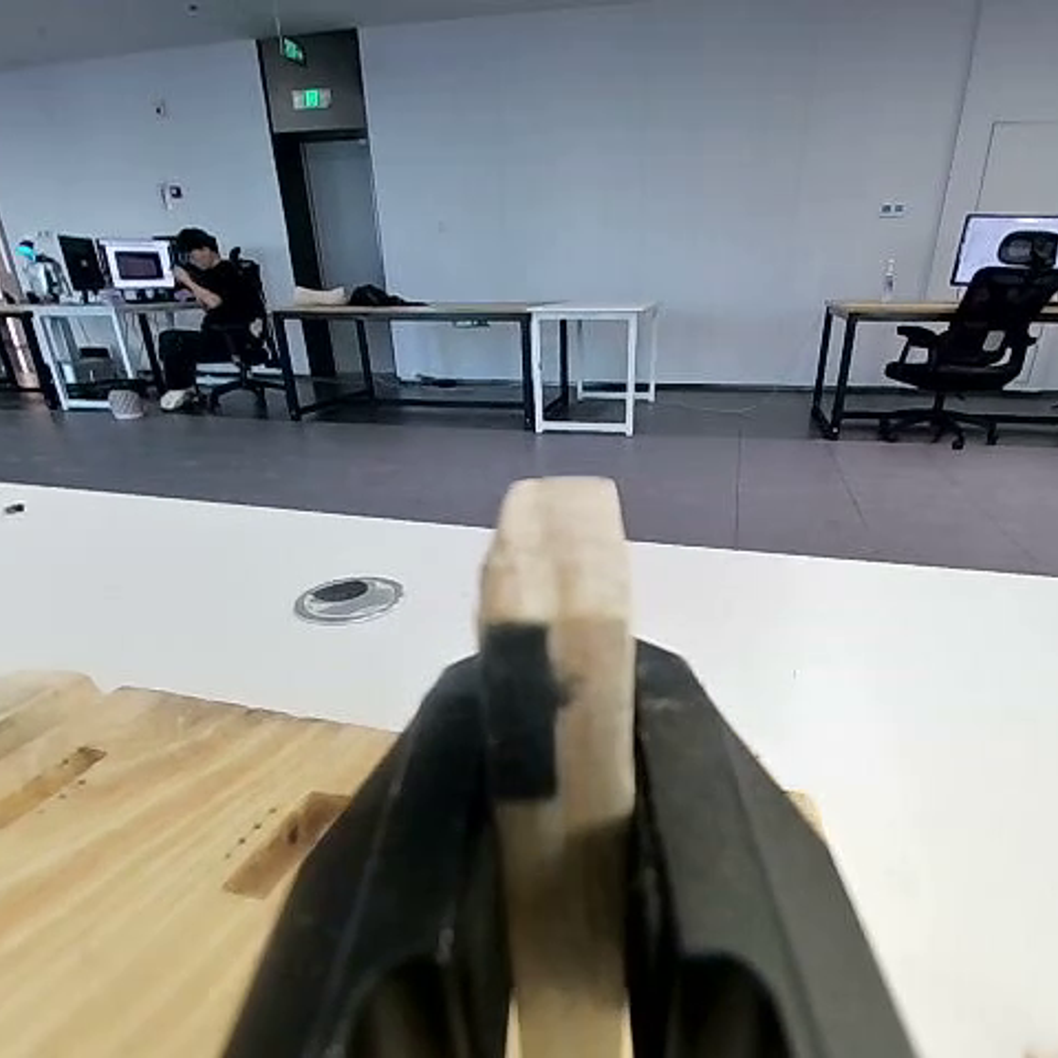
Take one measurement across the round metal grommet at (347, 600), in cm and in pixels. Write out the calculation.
Actual span: about 5.8 cm
Edge pixels: (296, 600), (400, 600)
Span in the image = 400 - 296 = 104 px
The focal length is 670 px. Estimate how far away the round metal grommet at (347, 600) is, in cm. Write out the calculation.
Distance = focal length * actual span / span in the image = 670 * 5.8 / 104 = 37.4 cm
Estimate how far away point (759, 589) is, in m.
0.37
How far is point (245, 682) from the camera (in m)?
0.30
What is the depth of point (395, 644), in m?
0.33
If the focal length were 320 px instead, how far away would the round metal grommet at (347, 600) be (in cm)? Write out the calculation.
Distance = focal length * actual span / span in the image = 320 * 5.8 / 104 = 17.8 cm
